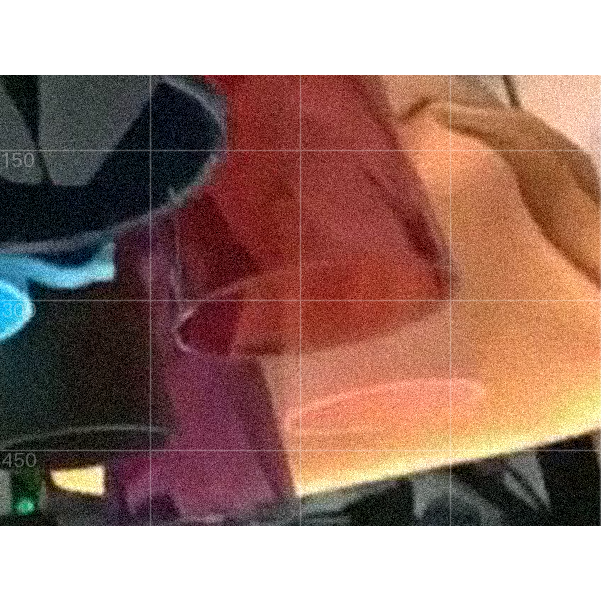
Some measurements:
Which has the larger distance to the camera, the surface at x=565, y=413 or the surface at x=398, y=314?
The surface at x=565, y=413
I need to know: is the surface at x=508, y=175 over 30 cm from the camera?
Yep
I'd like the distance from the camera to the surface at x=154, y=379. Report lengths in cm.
34.1 cm
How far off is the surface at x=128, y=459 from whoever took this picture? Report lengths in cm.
40.5 cm
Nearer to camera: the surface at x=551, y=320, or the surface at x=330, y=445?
The surface at x=551, y=320
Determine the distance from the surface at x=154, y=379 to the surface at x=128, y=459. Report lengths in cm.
7.9 cm
